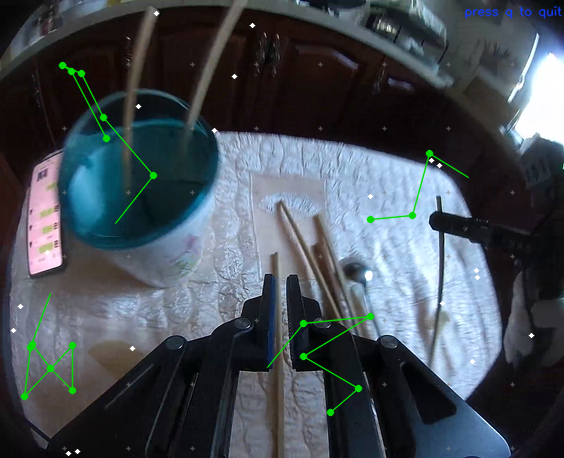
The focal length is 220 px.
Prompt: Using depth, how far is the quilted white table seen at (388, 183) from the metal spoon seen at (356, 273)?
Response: 6.8 inches

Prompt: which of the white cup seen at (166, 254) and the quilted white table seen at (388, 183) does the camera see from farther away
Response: the quilted white table

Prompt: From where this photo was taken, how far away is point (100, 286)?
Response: 6.3 inches

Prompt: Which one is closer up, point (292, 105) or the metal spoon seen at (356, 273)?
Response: the metal spoon seen at (356, 273)

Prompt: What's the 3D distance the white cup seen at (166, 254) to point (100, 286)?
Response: 5.0 inches

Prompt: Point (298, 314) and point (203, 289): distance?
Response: 5.3 inches

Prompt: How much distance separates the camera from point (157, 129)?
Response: 5.7 inches

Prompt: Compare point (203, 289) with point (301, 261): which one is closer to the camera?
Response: point (203, 289)

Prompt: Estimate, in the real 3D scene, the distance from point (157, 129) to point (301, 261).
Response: 7.7 inches

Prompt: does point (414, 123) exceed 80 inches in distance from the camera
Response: no

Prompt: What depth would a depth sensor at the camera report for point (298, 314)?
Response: 3.5 inches

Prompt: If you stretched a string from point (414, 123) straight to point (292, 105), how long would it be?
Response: 24.2 inches

